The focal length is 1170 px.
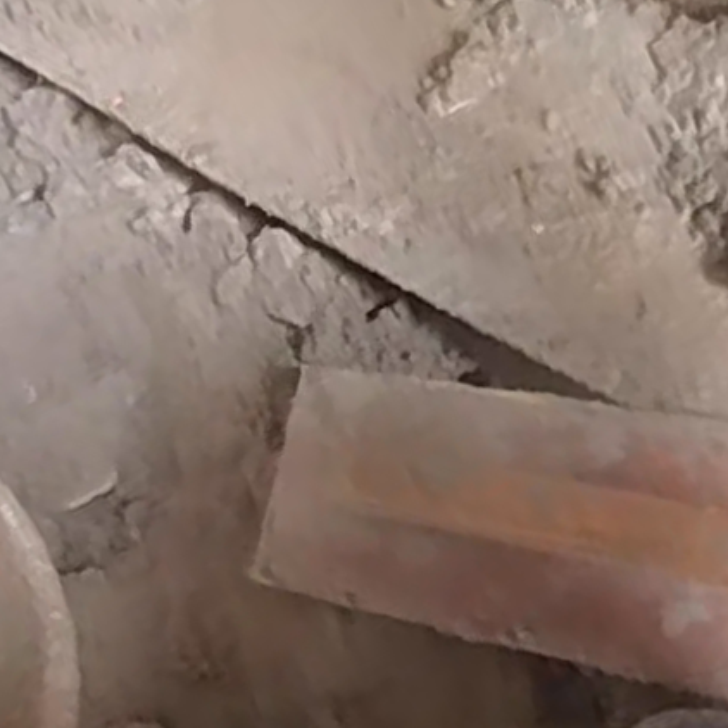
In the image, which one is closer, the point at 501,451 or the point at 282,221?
the point at 501,451

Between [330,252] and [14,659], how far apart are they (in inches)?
17.34

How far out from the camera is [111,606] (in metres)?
0.798

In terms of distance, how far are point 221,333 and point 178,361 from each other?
0.037m

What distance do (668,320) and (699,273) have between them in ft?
0.134

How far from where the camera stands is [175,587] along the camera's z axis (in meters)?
0.801

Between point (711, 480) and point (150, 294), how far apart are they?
0.425 meters

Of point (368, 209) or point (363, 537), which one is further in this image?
point (368, 209)

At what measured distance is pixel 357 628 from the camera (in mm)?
749

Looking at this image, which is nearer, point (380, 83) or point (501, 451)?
point (501, 451)

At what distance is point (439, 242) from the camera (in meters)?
0.810

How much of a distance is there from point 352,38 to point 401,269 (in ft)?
0.711

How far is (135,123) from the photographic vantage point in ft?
2.947

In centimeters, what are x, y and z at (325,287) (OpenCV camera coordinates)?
(-2.8, -5.4, 84.4)

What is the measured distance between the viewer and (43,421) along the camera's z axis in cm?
84.7

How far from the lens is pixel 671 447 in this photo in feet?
2.308

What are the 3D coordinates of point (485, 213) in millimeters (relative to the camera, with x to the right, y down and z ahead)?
(84, -103, 818)

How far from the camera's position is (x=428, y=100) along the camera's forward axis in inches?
34.19

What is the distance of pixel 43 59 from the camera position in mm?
937

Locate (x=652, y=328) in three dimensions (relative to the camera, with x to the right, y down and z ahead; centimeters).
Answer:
(18.6, -2.2, 75.9)

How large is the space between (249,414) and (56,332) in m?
0.163
